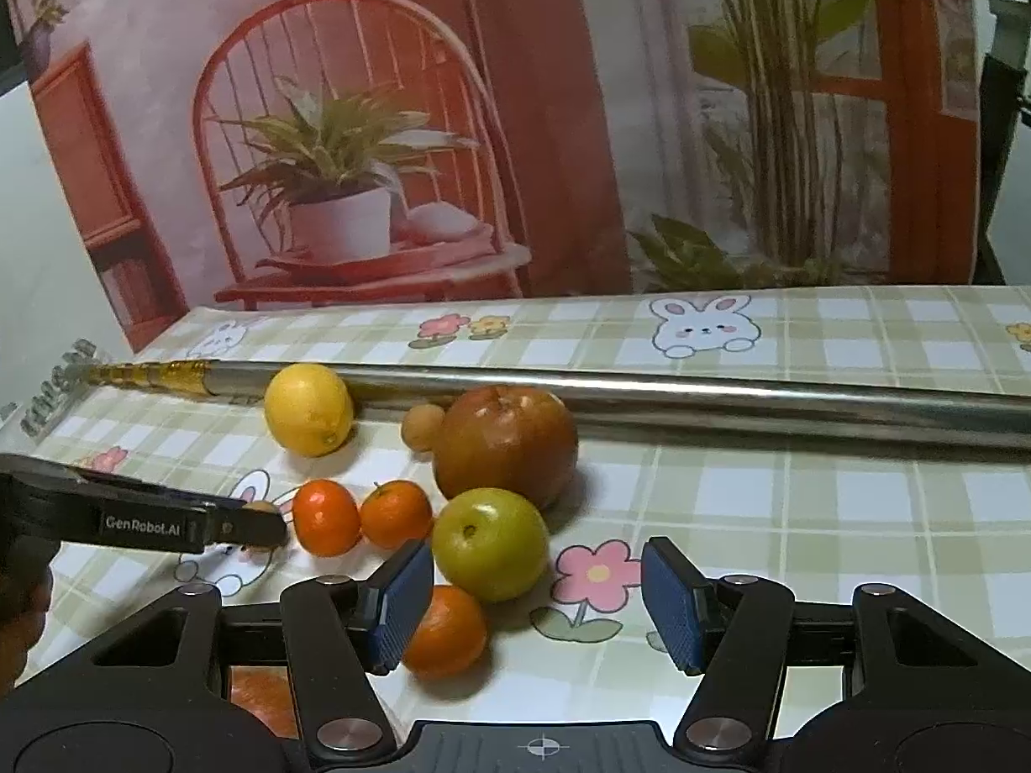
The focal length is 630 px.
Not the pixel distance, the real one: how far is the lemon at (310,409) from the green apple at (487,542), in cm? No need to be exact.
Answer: About 16 centimeters.
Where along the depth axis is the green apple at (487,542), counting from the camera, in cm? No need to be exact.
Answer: The green apple at (487,542) sits about 24 centimeters away.
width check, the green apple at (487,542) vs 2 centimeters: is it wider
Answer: yes
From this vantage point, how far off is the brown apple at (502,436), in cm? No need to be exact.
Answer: Looks like 27 centimeters.
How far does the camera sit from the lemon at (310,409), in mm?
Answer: Approximately 344 millimeters.
